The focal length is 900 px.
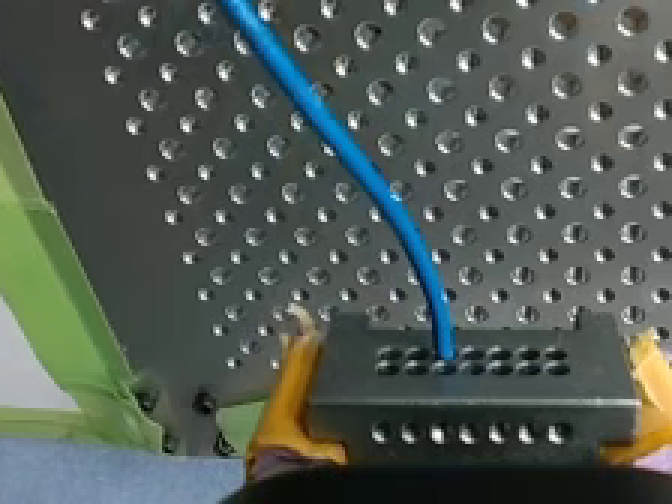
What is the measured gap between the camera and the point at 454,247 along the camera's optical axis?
32.9 cm

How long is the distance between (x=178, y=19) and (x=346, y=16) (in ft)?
0.180

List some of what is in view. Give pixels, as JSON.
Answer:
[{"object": "cable", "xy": [310, 112]}]

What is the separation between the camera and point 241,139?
1.051 feet

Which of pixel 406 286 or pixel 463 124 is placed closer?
pixel 463 124

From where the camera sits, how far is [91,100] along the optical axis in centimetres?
32.5

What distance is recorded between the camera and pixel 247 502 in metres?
0.083

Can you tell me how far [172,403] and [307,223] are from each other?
0.457 ft

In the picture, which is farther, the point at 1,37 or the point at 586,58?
the point at 1,37

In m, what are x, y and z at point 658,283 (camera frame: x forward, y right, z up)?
(0.318, 0.117, -0.012)

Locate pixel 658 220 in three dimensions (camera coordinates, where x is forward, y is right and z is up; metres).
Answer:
(0.300, 0.111, 0.011)

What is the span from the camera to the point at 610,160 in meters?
0.293

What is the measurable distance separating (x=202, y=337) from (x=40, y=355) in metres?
0.084

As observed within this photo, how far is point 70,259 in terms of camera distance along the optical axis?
1.254ft

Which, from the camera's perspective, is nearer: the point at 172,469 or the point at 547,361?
the point at 547,361

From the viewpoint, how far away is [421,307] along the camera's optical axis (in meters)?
0.357

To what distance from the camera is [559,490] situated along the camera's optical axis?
3.10 inches
